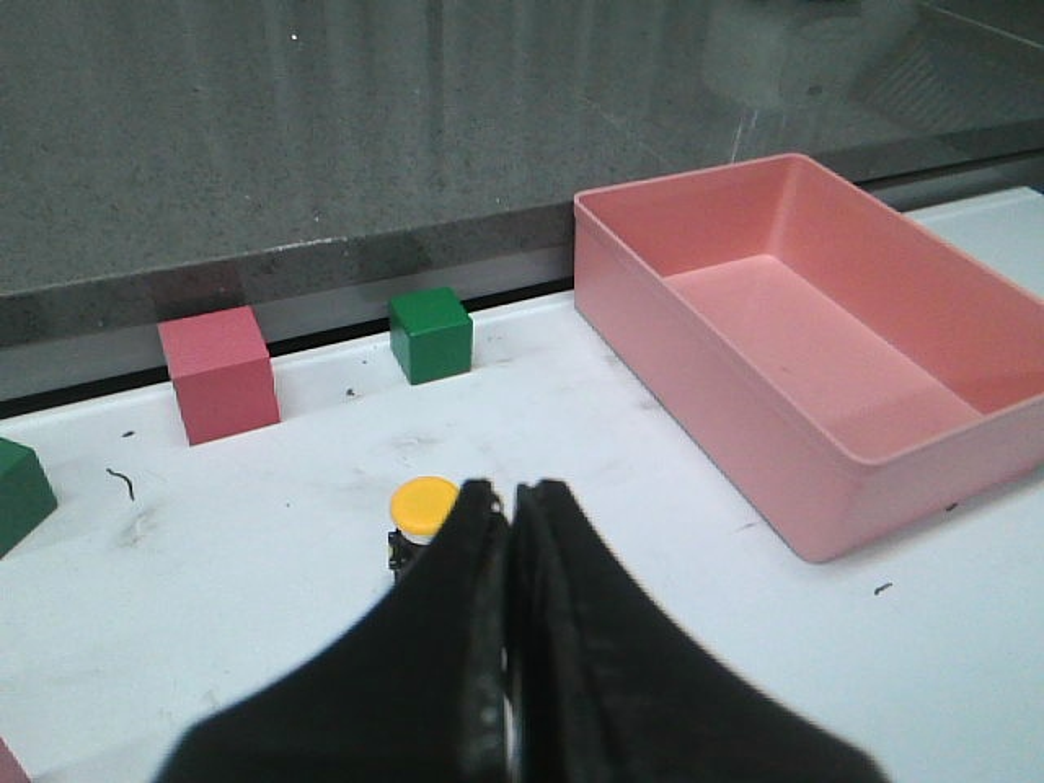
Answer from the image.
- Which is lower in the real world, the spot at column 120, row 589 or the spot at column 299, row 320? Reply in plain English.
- Of the spot at column 120, row 589 and the spot at column 299, row 320, the spot at column 120, row 589 is lower.
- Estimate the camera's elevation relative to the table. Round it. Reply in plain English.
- The camera is 39 cm above the table.
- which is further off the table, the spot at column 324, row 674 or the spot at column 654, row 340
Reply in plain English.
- Of the spot at column 324, row 674 and the spot at column 654, row 340, the spot at column 324, row 674 is higher.
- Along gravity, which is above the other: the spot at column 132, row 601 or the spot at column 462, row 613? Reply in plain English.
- Of the spot at column 132, row 601 and the spot at column 462, row 613, the spot at column 462, row 613 is higher.
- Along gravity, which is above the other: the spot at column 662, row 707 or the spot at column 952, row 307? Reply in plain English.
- The one that's higher is the spot at column 662, row 707.
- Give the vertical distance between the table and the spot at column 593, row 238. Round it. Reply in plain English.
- The spot at column 593, row 238 is 8 cm above the table.
